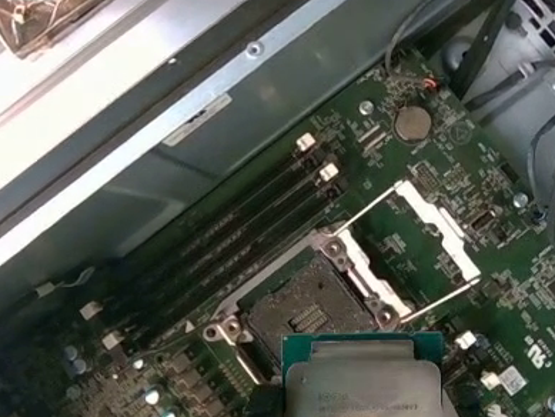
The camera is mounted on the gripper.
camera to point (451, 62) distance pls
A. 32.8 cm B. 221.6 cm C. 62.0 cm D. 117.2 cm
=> A. 32.8 cm
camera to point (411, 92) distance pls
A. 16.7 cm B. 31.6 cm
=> B. 31.6 cm
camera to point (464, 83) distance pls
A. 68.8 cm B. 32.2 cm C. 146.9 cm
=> B. 32.2 cm
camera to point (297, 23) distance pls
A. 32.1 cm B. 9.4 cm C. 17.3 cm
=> C. 17.3 cm
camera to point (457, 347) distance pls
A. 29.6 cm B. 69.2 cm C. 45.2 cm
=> A. 29.6 cm
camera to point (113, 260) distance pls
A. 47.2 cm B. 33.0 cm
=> B. 33.0 cm
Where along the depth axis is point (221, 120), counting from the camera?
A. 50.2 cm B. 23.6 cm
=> B. 23.6 cm
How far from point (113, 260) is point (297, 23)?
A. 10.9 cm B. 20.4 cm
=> B. 20.4 cm
